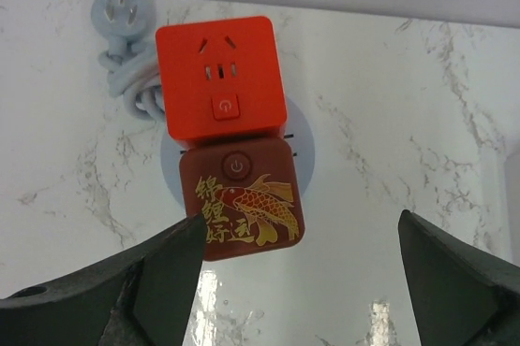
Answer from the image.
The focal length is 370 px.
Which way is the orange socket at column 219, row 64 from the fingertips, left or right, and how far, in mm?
left 41 mm
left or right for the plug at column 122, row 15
left
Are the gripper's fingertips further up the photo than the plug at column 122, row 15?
no
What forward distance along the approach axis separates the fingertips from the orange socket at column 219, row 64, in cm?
8.1 cm
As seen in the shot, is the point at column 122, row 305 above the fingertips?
no
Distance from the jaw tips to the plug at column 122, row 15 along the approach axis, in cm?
16.9 cm
